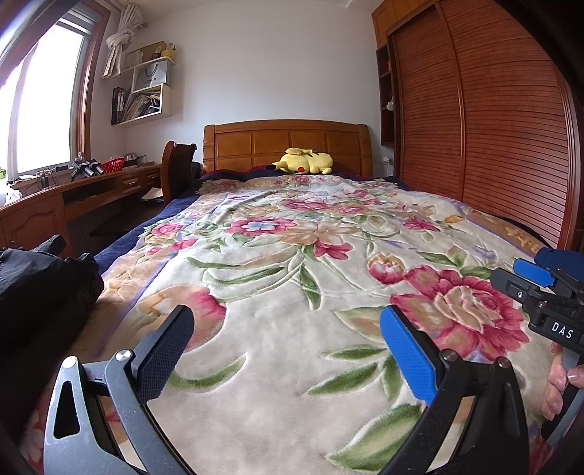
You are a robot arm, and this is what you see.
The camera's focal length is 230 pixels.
Which one is more distant from the lens: the surface at (x=189, y=69) or the surface at (x=93, y=246)? Answer in JSON.
Answer: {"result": "surface at (x=189, y=69)"}
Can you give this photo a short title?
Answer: Bedroom with a large bed
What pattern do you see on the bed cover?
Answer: It has large pink and red flowers with green leaves on a pale background.
Estimate the camera's range to the wooden headboard near (x=285, y=146). I need it in m. Answer in JSON.
Answer: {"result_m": 1.68}
If I'm looking through this camera, how far away is the surface at (x=144, y=176) (m)? Answer in JSON.
Answer: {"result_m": 1.42}
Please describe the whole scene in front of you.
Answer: You are facing a bed with a flowery cover, a wooden headboard and a yellow plush toy at the far end. A wooden desk stands by a bright window on the left, with shelves on the wall above, and a tall wooden wardrobe is on the right. Black gripper fingers reach in at the bottom, and a hand holds another black and blue device at the right edge.
Can you see whether the yellow plush toy near (x=305, y=163) or the floral blanket near (x=292, y=278) is farther from the camera? Answer in JSON.
Answer: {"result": "yellow plush toy"}
